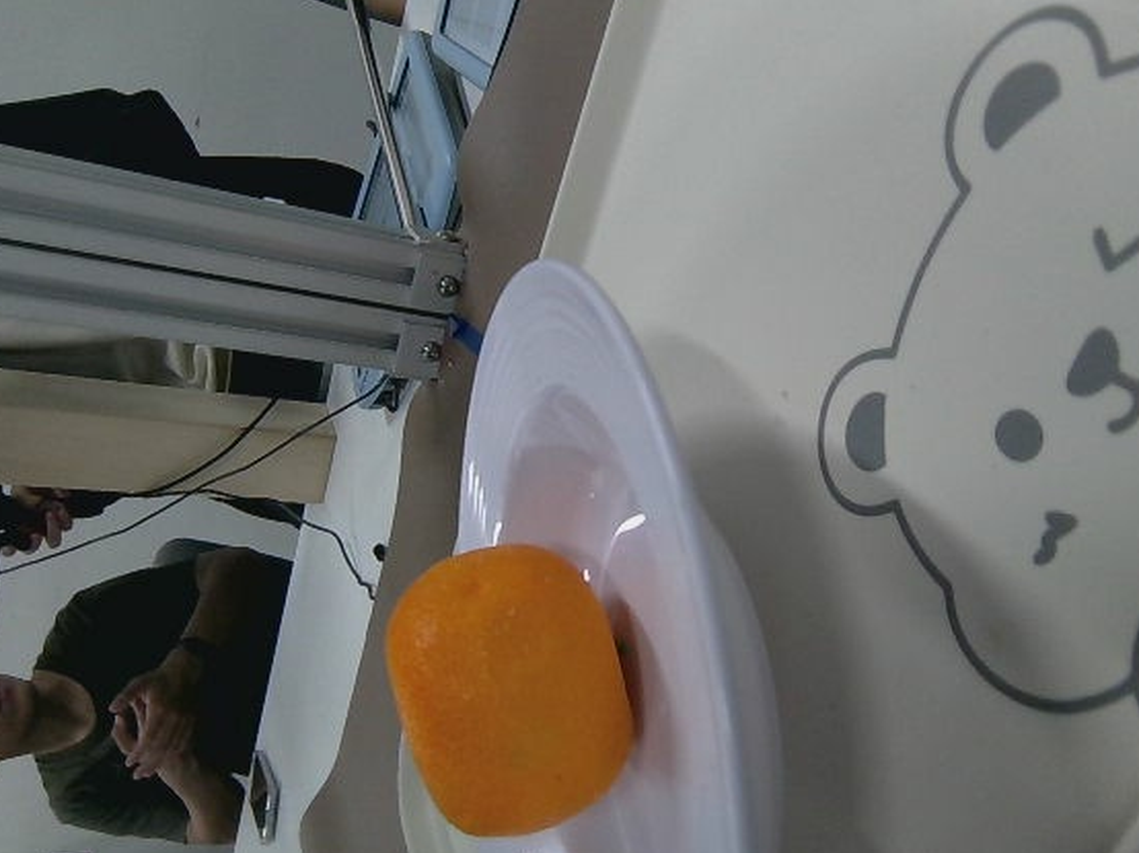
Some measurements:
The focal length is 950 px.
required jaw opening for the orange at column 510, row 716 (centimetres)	5.0
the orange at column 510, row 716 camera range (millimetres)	205
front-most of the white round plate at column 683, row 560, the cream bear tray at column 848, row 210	white round plate
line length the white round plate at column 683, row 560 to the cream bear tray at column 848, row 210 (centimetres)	11.1
